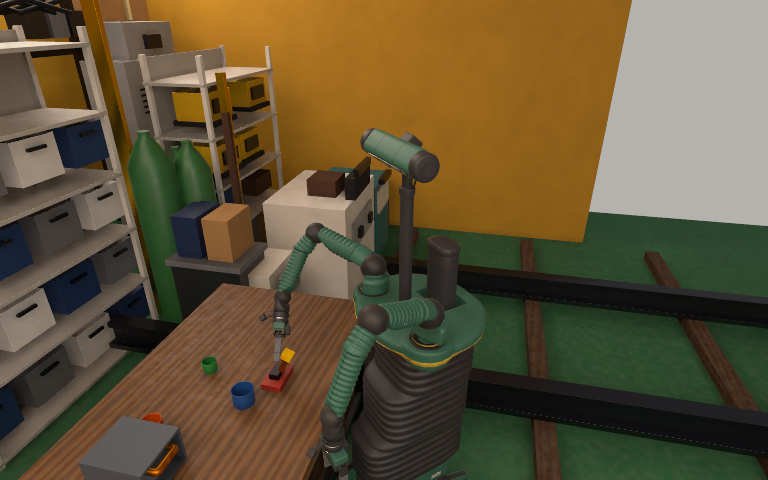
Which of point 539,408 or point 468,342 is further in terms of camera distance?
point 539,408

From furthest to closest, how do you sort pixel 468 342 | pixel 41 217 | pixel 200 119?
pixel 200 119 > pixel 41 217 > pixel 468 342

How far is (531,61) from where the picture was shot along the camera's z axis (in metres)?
4.411

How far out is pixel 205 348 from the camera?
2.238 m

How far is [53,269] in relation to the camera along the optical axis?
2.762m

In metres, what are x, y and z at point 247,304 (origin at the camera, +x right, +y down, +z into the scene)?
(-0.749, 0.354, 2.577)

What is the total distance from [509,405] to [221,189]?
8.613ft

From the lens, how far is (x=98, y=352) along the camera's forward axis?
3220 mm

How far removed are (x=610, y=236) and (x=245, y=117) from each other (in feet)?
13.176

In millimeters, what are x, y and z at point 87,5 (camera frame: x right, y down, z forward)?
(-1802, -1425, 2856)

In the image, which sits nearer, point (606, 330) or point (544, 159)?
point (606, 330)

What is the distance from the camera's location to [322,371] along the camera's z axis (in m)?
2.094

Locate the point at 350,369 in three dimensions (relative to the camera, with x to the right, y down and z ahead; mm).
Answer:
(-95, 369, 1338)

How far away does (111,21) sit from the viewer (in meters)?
4.257

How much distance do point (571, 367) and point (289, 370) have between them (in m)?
2.124

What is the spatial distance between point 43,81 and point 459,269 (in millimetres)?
4466

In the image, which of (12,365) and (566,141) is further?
(566,141)

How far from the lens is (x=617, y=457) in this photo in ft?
8.546

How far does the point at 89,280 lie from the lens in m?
3.085

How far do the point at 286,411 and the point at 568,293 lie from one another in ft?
8.967

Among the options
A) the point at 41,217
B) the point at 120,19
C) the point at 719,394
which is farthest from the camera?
the point at 120,19

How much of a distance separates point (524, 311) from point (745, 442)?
1.609 meters

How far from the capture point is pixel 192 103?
3492 mm
